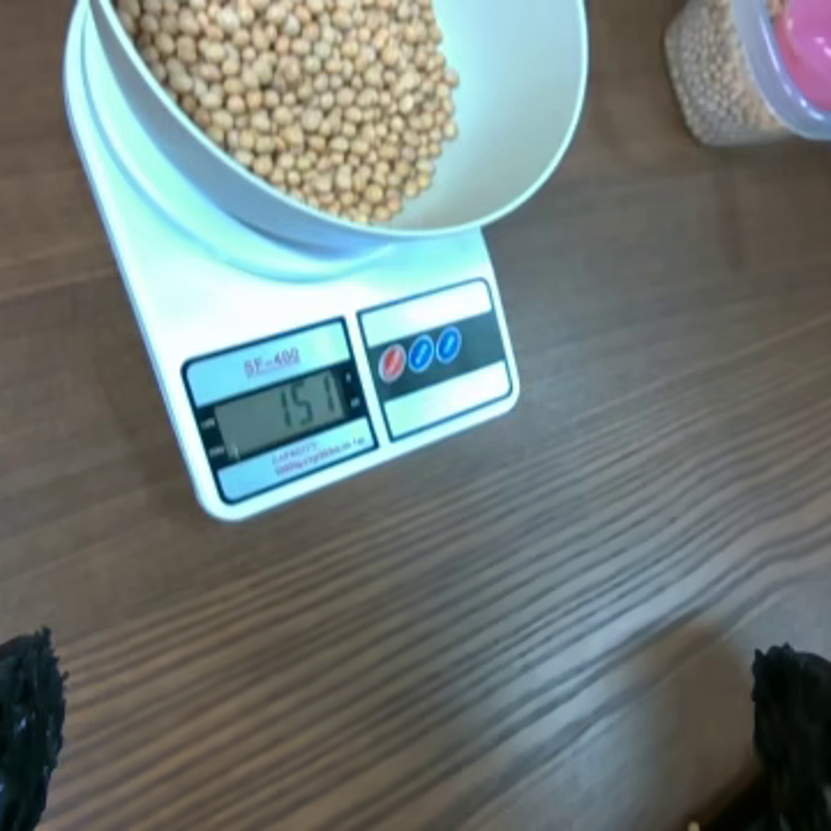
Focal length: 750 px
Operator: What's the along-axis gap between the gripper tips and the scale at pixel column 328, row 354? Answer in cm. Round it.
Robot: Roughly 20 centimetres.
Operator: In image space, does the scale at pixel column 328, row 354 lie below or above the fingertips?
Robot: The scale at pixel column 328, row 354 appears above the fingertips in the picture.
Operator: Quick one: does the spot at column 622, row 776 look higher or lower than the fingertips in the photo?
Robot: The spot at column 622, row 776 is lower in the photo.
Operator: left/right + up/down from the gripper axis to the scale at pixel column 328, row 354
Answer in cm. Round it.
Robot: You'd move 4 centimetres left and 4 centimetres down.
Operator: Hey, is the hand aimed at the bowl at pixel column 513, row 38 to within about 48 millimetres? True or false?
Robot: false
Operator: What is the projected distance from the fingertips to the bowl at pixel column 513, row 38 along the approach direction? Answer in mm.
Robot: 249 millimetres more.
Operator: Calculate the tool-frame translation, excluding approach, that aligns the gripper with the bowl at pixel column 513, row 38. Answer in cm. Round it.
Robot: Move the gripper 3 centimetres right and 8 centimetres up.
